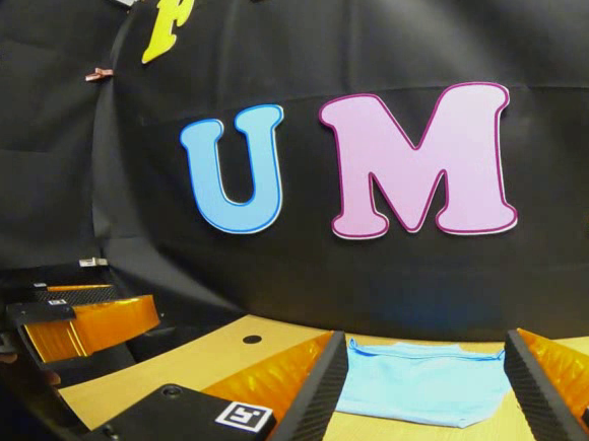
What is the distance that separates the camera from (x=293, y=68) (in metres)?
0.61

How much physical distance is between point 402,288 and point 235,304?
0.57 m

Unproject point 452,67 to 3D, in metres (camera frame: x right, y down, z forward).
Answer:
(0.252, -0.302, 0.452)

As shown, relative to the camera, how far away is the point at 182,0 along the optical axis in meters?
0.76

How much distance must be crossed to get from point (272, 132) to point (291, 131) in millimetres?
46

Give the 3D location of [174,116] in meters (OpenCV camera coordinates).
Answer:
(-0.354, -0.298, 0.818)

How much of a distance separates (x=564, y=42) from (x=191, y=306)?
4.030ft

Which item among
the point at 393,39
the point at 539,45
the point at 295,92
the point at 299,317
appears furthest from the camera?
the point at 299,317

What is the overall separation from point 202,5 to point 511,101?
0.86 metres

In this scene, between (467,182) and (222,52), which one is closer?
(467,182)

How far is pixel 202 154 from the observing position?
0.78m

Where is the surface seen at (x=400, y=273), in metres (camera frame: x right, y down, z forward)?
(0.204, 0.122, 0.615)

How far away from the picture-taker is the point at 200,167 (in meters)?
0.79

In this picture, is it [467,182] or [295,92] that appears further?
[295,92]

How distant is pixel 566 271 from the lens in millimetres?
432

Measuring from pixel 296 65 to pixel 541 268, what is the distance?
66.7cm

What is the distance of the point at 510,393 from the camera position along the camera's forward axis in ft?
1.27

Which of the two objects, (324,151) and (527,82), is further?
(324,151)

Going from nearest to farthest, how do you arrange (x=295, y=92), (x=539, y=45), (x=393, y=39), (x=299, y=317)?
(x=539, y=45) < (x=393, y=39) < (x=295, y=92) < (x=299, y=317)

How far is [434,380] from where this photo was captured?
19.23 inches

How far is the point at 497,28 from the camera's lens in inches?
15.34

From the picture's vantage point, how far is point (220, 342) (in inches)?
33.11

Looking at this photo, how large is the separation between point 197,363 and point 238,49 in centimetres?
83.8
